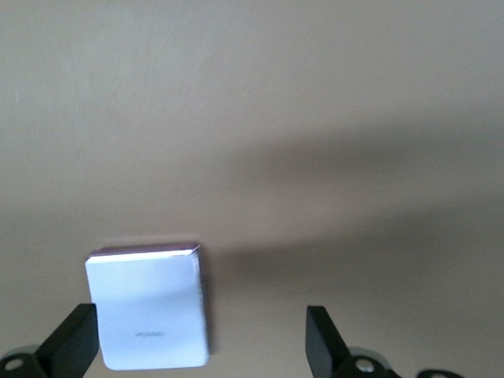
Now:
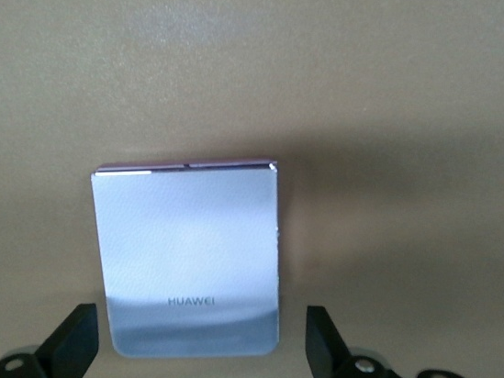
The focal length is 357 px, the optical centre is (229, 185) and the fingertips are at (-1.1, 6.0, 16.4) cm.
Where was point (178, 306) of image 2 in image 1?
[142, 338]
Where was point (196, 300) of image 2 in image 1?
[153, 333]
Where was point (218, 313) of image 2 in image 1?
[168, 341]
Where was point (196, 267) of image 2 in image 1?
[152, 314]
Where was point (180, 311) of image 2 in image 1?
[144, 340]
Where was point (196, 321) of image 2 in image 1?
[155, 346]
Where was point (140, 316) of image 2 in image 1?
[119, 344]
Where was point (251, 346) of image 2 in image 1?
[190, 361]
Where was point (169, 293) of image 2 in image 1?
[136, 329]
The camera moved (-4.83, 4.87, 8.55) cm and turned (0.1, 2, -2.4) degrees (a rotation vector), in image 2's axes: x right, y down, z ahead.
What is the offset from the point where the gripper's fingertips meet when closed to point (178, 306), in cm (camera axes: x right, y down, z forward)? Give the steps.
In image 1: (142, 338)
Lens distortion: small
Corrected for the turn = (142, 338) rotated by (-0.1, -2, 2.4) degrees = (122, 336)
Shift in x = 122 - 178 = -56 px
Pixels from centre = 122 - 229 = -107 px
Depth = (focal length * move right - pixels from centre * move ahead) / shift = (357 * (-4.83) - (-107) * 8.55) / (-56) = (-1724.31 - (-914.85)) / (-56) = -809.46 / (-56) = 14.5 cm
Right of the camera = (x - centre x) * depth / focal length = (178 - 229) * 14.5 / 357 = -2.1 cm
Down from the camera = (y - centre y) * depth / focal length = (306 - 185) * 14.5 / 357 = 4.9 cm
Offset = (right, down, depth) - fingertips = (-2.1, 4.9, 14.5) - (-1.1, 6.0, 16.4) = (-1.0, -1.1, -1.9) cm
Between the fingers? maybe
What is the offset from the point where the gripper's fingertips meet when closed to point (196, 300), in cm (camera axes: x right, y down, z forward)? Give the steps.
In image 1: (153, 333)
Lens distortion: small
Corrected for the turn = (153, 333) rotated by (-0.1, -2, 2.4) degrees = (134, 331)
Shift in x = 134 - 196 = -62 px
Pixels from centre = 134 - 229 = -95 px
Depth = (focal length * move right - pixels from centre * move ahead) / shift = (357 * (-4.83) - (-95) * 8.55) / (-62) = (-1724.31 - (-812.25)) / (-62) = -912.06 / (-62) = 14.7 cm
Right of the camera = (x - centre x) * depth / focal length = (196 - 229) * 14.7 / 357 = -1.4 cm
Down from the camera = (y - centre y) * depth / focal length = (300 - 185) * 14.7 / 357 = 4.7 cm
Offset = (right, down, depth) - fingertips = (-1.4, 4.7, 14.7) - (-1.1, 6.0, 16.4) = (-0.3, -1.3, -1.7) cm
Between the fingers? maybe
